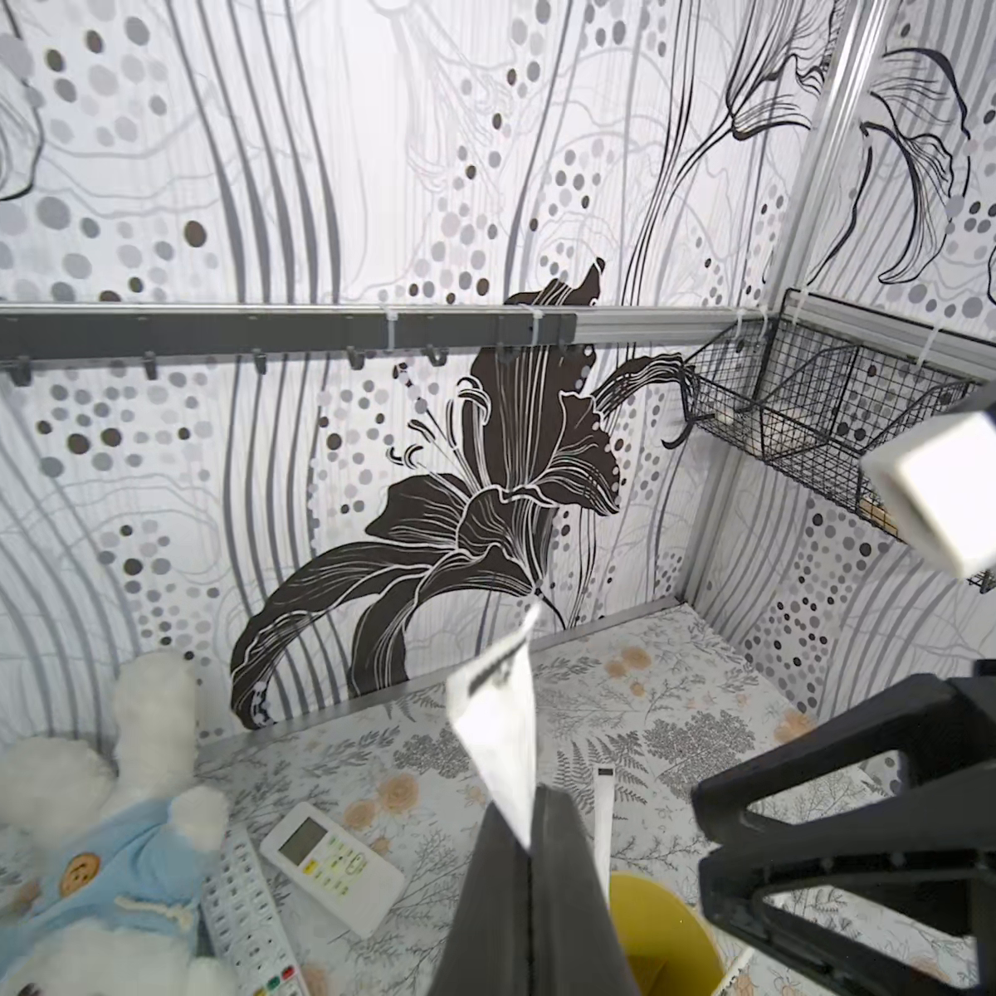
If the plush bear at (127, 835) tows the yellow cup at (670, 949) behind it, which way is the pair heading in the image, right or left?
left
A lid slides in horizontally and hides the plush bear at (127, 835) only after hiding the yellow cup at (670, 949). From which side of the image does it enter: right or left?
right
